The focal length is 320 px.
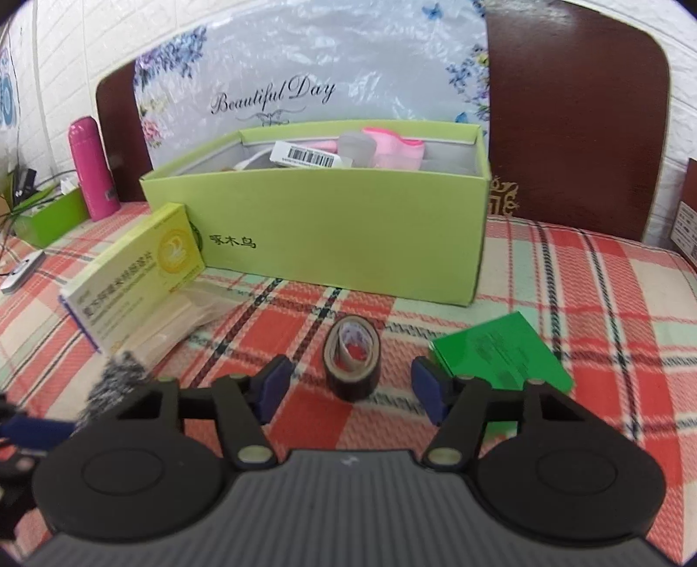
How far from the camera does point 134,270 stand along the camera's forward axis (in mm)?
199

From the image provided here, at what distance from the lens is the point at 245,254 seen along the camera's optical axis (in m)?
0.245

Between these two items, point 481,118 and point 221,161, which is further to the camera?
point 221,161

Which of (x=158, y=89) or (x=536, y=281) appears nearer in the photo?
(x=536, y=281)

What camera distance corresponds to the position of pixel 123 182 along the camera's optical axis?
1.614 ft

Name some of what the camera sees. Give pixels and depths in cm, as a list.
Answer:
- pink bottle [92, 170]: 41.7 cm
- dark tape roll [354, 360]: 13.6 cm
- yellow-white box [131, 270]: 19.5 cm
- open lime-green box [331, 218]: 19.6 cm
- green card [501, 353]: 15.3 cm

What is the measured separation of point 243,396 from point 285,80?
1.122ft

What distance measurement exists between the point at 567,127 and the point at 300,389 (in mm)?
328

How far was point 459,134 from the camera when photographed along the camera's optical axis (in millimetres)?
274

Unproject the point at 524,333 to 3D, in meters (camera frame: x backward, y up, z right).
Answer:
(-0.161, -0.029, 0.098)

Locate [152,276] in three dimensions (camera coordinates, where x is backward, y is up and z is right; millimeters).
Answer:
(-215, 4, -151)

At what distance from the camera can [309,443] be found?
5.60 inches

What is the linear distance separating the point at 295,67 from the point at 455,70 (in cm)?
16.9

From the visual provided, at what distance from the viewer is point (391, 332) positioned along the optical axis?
19.6 cm

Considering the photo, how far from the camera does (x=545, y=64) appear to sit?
21.2 centimetres

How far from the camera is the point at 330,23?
9.98 inches

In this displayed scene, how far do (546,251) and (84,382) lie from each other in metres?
0.387

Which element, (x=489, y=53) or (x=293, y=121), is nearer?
(x=489, y=53)
